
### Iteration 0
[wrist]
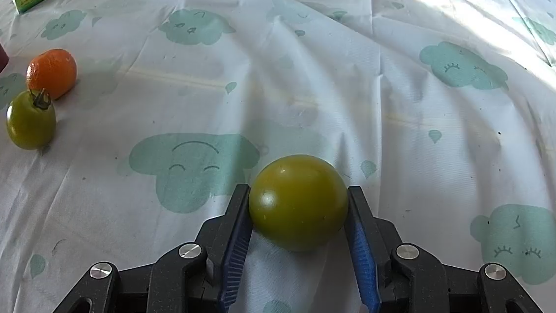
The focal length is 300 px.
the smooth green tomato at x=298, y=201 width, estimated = 3.5 centimeters.

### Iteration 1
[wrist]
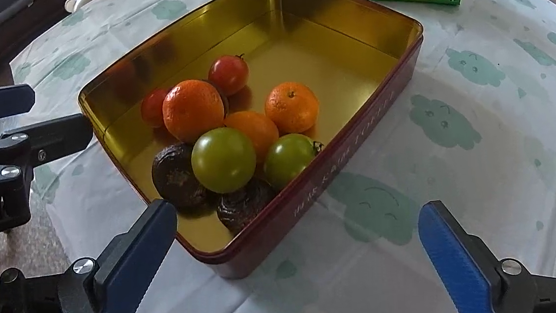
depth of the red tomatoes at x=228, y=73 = 23.1 centimeters.
